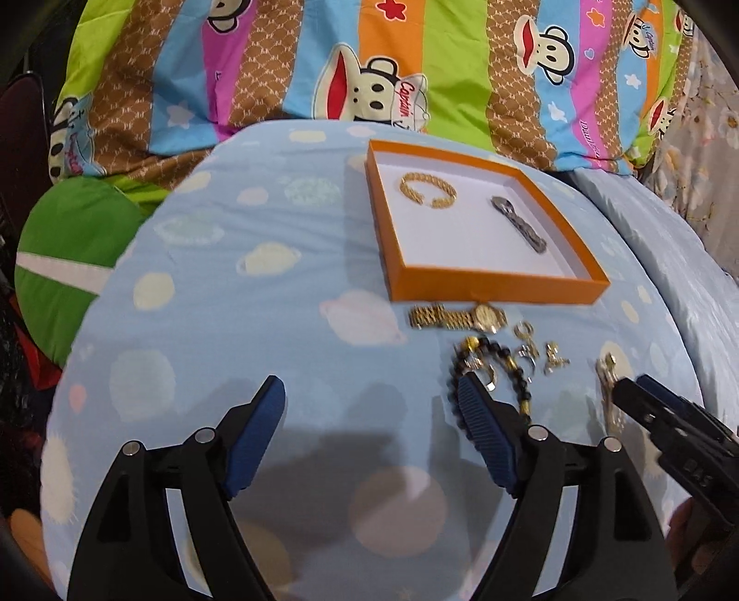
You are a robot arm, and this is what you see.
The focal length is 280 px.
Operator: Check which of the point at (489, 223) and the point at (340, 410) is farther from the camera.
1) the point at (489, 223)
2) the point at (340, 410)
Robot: 1)
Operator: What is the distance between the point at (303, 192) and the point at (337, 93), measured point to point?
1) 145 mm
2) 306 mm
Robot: 2)
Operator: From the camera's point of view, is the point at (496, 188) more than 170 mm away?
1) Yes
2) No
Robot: 1)
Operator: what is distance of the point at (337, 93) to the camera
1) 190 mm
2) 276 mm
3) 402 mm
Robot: 3)
